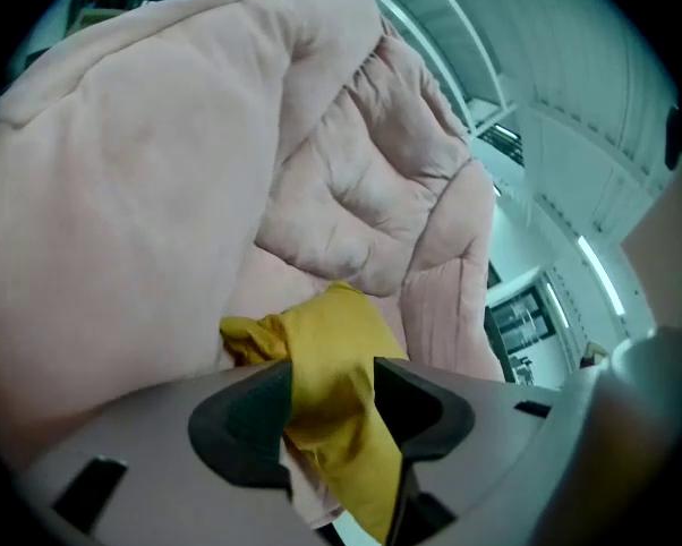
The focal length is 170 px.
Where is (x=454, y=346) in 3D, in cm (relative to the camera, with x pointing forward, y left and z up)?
(28.1, -21.9, -14.0)

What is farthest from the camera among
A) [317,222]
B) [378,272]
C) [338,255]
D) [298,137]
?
[378,272]

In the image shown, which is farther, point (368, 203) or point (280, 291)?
point (368, 203)

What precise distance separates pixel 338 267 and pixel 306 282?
77 millimetres

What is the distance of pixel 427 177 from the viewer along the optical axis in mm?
354

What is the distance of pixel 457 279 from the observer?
0.349 meters

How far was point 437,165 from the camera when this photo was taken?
0.332 meters

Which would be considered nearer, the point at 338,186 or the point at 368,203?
the point at 338,186

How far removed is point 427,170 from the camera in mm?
338

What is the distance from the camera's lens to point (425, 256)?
39.8 centimetres

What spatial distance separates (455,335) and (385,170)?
366mm

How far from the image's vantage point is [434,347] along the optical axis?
0.983 feet

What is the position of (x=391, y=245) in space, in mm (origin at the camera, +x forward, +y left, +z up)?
(373, -113, 62)

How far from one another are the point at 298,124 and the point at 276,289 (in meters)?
0.212

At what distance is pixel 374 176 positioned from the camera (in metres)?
0.312

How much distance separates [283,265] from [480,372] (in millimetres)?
390

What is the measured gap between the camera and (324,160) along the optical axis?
242mm

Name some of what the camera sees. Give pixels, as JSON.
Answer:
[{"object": "yellow cushion", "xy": [322, 333]}, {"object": "pink padded seat", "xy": [192, 175]}]
